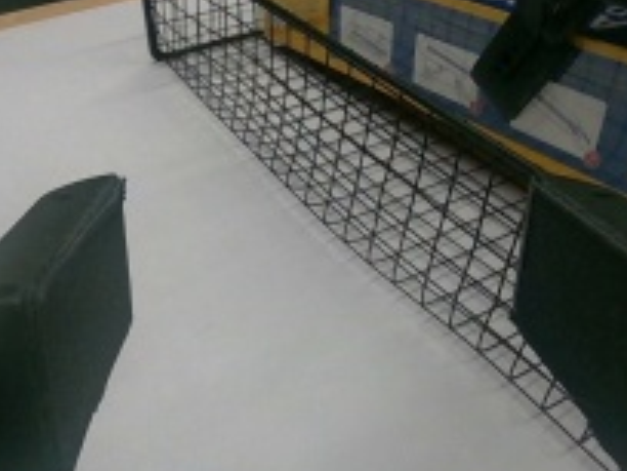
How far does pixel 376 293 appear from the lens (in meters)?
0.241

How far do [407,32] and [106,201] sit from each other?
0.228 metres

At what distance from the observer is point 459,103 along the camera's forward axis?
0.924 ft

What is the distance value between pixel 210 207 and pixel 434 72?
11.2 cm

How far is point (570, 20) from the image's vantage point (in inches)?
8.43

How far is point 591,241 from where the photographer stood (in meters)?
0.089

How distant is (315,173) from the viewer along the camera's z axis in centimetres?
29.9

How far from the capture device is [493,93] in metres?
0.247

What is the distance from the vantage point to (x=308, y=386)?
0.679 feet

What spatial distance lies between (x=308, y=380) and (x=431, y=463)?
1.76 inches

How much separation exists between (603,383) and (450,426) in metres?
0.116

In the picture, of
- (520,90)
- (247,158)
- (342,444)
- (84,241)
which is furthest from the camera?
(247,158)

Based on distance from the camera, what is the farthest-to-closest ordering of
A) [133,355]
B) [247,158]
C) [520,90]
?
1. [247,158]
2. [520,90]
3. [133,355]

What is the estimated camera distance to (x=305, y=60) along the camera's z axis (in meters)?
0.380

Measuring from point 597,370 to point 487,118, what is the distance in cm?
19.3

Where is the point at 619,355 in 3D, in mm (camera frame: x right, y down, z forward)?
(38, 15, 84)

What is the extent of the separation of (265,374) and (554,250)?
0.130m

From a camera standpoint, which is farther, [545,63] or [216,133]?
[216,133]

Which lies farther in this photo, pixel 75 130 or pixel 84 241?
pixel 75 130

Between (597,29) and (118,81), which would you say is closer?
(597,29)

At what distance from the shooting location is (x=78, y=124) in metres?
0.325

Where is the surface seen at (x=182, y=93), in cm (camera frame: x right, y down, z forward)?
(-7.0, -7.5, 35.4)

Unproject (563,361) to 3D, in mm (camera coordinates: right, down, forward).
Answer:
(36, 18, 97)
